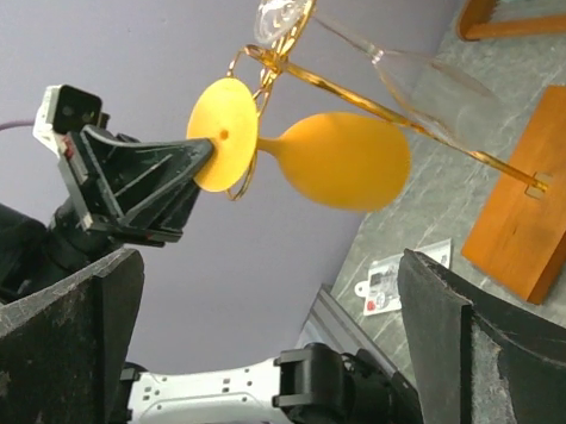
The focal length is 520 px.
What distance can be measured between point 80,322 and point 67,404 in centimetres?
1.6

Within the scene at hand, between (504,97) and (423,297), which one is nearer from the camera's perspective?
(423,297)

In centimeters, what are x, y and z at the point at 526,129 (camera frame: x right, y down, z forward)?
(26.9, -9.2, 56.3)

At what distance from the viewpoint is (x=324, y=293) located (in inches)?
35.10

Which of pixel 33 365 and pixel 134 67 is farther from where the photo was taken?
pixel 134 67

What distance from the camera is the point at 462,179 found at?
0.665 metres

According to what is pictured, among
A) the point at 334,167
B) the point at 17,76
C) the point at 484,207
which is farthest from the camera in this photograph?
the point at 17,76

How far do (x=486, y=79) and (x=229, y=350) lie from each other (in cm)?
59.8

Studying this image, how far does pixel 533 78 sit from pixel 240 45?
1.349ft

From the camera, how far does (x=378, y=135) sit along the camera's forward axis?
395 mm

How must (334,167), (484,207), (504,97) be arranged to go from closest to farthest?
(334,167)
(484,207)
(504,97)

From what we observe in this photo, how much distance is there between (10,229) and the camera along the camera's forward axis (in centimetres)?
40.7

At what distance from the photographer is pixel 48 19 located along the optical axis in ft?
2.370

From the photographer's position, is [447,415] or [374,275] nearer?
[447,415]

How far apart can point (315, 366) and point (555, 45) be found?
46.2cm

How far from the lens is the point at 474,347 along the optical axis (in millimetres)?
89

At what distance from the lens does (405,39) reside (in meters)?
0.833

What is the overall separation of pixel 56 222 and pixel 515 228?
1.425 ft

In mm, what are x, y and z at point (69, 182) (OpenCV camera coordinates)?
(-156, -22, 380)

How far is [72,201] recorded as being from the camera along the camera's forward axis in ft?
1.287

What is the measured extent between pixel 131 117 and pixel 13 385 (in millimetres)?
736

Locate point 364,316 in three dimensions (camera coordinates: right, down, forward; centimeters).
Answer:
(12.0, 15.4, 76.8)

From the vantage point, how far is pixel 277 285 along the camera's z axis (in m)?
0.888
